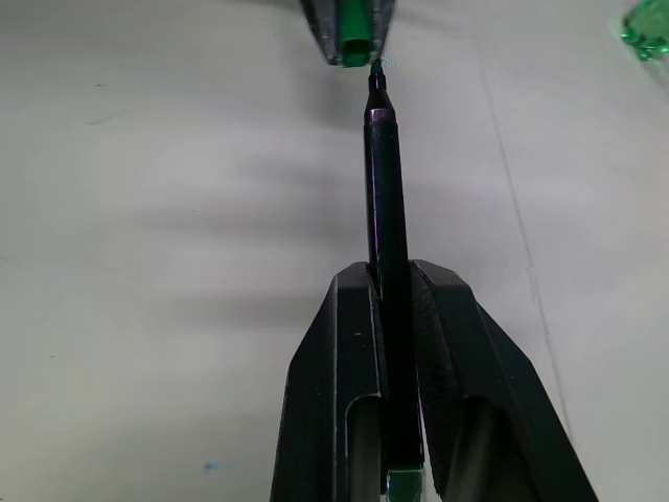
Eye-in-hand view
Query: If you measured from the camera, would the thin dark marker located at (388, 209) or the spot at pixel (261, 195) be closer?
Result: thin dark marker located at (388, 209)
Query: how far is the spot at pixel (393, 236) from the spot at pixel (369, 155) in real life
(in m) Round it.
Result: 0.02
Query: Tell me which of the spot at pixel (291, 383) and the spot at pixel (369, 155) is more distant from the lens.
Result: spot at pixel (369, 155)
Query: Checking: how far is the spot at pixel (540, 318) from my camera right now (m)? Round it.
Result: 0.28
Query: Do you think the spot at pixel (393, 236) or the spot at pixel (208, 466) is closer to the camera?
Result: spot at pixel (393, 236)
